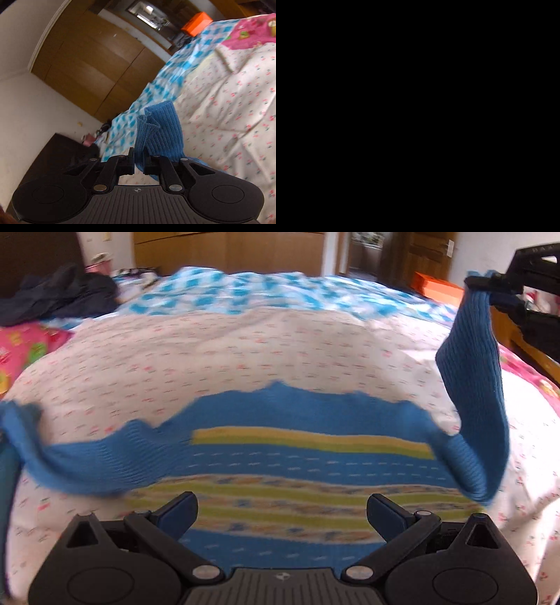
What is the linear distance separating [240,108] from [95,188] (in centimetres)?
33.2

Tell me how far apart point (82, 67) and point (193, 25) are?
1944mm

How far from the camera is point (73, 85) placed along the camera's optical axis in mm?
2173

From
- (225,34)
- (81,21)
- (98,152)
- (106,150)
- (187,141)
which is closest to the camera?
(187,141)

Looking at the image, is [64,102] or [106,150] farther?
[64,102]

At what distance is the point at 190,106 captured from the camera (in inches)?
17.55

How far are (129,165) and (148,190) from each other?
36 mm

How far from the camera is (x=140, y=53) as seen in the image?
2.005 meters

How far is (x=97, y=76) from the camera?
6.997 feet

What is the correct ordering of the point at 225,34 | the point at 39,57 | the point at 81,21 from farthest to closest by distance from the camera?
the point at 39,57
the point at 81,21
the point at 225,34

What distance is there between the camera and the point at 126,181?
50.0cm

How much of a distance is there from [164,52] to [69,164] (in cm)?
247.9

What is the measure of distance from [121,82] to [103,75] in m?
0.351

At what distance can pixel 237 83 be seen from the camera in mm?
265

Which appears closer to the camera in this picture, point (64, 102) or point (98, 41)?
point (98, 41)

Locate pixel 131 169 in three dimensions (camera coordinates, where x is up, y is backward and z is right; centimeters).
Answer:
(-3.7, -8.9, -0.5)

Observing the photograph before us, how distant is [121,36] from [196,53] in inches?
67.05

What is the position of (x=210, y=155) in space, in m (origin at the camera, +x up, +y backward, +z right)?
(-0.087, -0.268, 0.174)

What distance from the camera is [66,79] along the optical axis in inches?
82.89

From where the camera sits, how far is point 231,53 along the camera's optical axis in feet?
1.146

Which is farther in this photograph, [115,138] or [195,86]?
[115,138]

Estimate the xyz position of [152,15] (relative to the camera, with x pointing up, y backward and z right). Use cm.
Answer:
(367.1, -346.3, 49.3)

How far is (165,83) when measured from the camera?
779 millimetres
